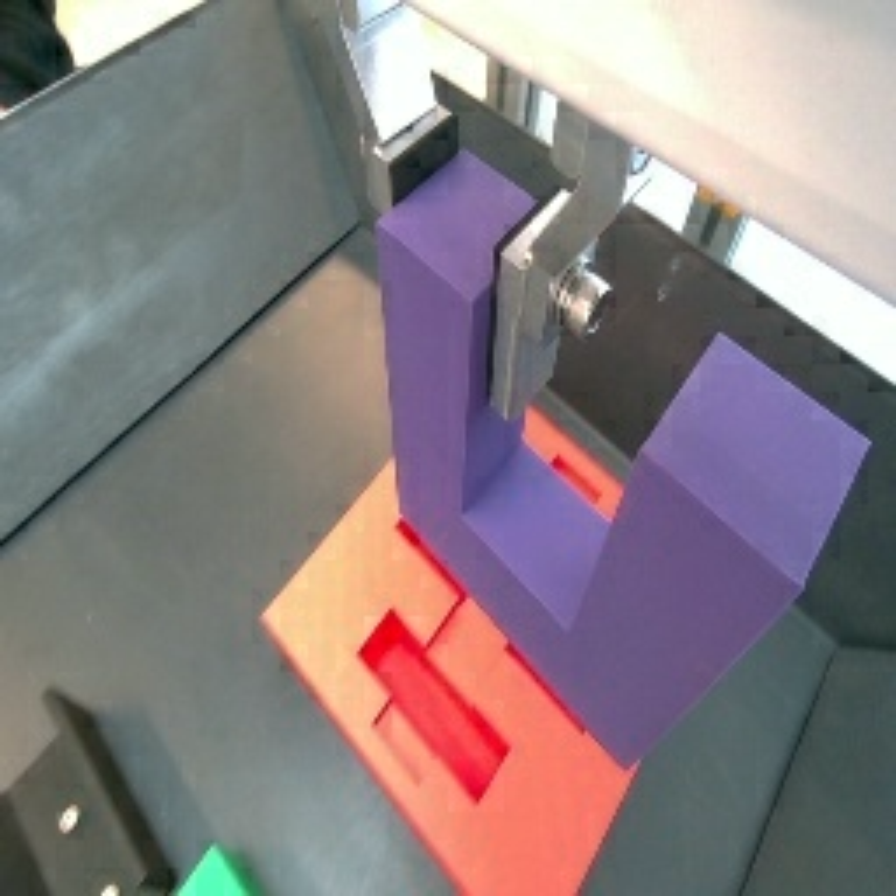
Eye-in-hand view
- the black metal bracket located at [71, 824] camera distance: 0.36 m
